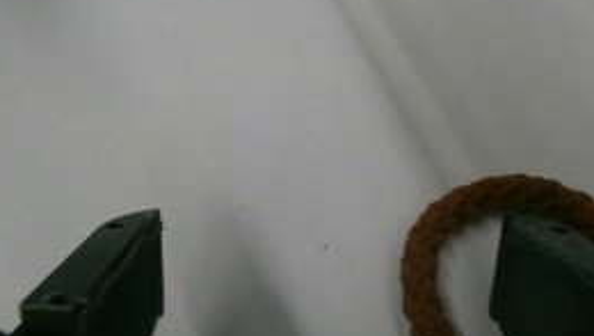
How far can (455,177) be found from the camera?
0.388 ft

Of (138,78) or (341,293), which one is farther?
(138,78)

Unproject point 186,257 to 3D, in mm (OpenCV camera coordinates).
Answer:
(-27, 22, 119)

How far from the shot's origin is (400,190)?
0.389 ft

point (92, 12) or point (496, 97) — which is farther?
point (92, 12)

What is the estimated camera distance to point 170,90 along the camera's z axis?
0.137 meters

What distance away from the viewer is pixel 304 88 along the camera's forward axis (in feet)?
0.434

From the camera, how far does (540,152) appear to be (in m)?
0.118

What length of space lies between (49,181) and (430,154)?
0.099 metres

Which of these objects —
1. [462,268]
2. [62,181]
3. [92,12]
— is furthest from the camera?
[92,12]

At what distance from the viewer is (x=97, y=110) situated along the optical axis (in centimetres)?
13.8

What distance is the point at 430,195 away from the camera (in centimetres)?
11.7

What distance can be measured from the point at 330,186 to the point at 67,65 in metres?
0.086

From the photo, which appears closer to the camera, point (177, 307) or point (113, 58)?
point (177, 307)

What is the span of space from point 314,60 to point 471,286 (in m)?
0.069

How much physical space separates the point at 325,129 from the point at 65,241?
7.2 cm

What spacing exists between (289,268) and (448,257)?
0.118 feet

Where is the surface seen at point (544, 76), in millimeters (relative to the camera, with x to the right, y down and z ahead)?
(60, -22, 125)

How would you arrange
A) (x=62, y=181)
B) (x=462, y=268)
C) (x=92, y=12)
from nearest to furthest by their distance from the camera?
(x=462, y=268) → (x=62, y=181) → (x=92, y=12)

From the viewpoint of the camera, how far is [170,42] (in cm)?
14.3

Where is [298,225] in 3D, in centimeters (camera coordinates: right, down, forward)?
(0.0, 1.4, 11.8)

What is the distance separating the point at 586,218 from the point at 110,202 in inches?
4.38

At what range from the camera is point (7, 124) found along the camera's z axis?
0.458 feet
